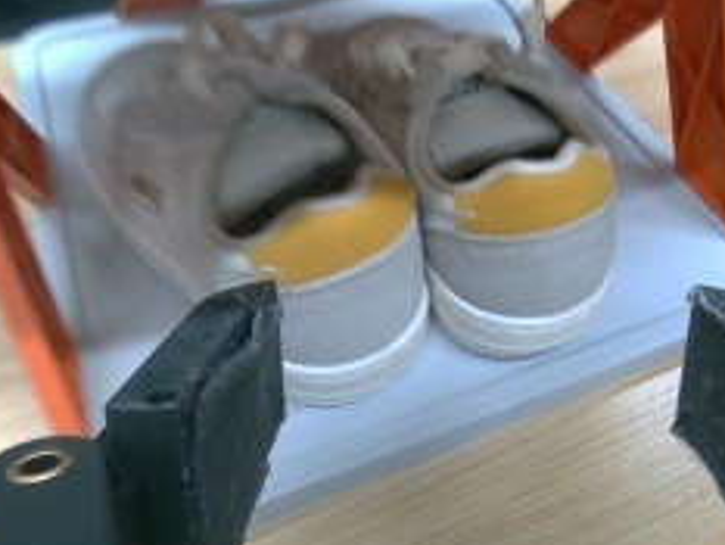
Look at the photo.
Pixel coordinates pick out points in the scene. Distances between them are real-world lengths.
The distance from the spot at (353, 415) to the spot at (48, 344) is 9 cm.
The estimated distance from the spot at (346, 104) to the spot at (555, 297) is 8 cm.
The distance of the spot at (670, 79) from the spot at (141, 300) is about 21 cm.
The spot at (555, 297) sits 19 cm from the camera.
